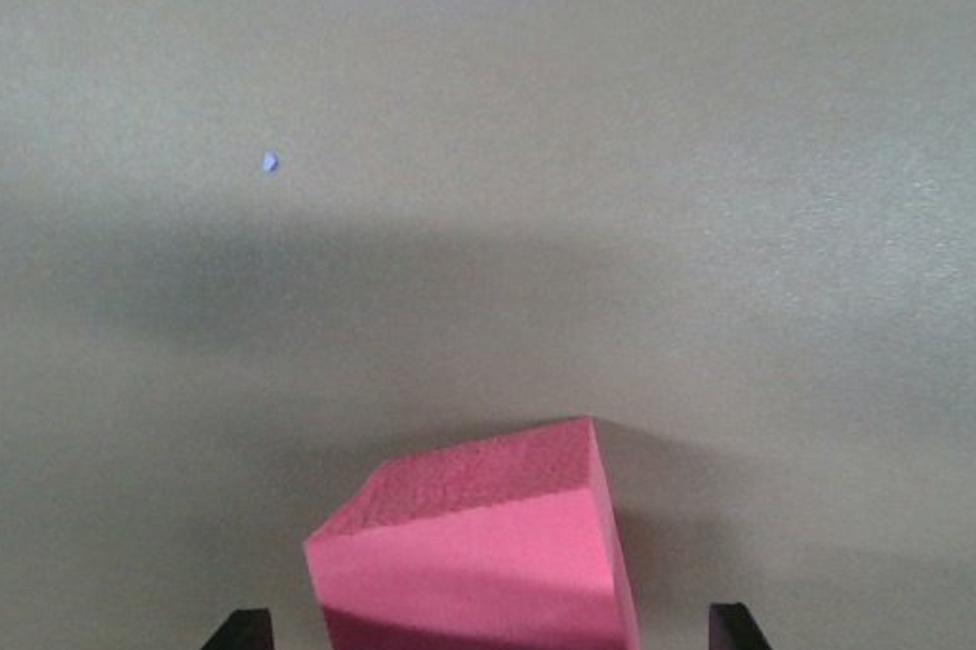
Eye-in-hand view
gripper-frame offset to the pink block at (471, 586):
Left 3 millimetres, then up 14 millimetres, then back 17 millimetres.
